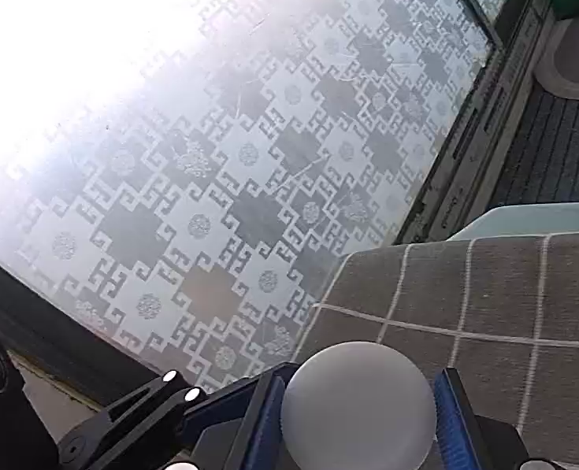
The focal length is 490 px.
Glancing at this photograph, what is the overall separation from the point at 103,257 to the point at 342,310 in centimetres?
36.4

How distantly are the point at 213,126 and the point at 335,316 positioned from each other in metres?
0.415

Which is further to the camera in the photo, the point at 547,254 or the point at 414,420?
the point at 547,254

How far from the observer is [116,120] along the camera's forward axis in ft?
1.648

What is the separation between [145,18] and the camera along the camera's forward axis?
1.689ft

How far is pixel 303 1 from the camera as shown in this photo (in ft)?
2.106

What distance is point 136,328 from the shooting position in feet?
1.687

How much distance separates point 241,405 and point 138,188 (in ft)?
1.288

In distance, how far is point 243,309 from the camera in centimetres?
59.3

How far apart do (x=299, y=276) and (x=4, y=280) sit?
0.371 m

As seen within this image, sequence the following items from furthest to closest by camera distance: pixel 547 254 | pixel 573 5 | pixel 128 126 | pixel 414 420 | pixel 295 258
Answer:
pixel 573 5 → pixel 295 258 → pixel 128 126 → pixel 547 254 → pixel 414 420

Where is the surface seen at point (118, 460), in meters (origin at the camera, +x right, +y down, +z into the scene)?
(-0.070, 0.087, 0.169)

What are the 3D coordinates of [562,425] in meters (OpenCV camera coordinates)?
(0.084, 0.060, 0.126)

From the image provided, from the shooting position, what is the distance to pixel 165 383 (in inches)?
8.09

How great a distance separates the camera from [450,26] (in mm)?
839

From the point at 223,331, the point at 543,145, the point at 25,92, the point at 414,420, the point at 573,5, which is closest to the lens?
the point at 414,420

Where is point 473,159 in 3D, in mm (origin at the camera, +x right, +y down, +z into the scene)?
(334, -142, 837)

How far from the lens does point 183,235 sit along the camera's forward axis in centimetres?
54.9

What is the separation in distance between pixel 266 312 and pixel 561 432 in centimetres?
50.1

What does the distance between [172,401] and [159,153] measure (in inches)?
15.38

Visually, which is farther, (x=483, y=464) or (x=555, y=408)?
(x=555, y=408)

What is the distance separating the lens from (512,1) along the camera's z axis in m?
1.005

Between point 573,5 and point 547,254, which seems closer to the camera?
point 547,254
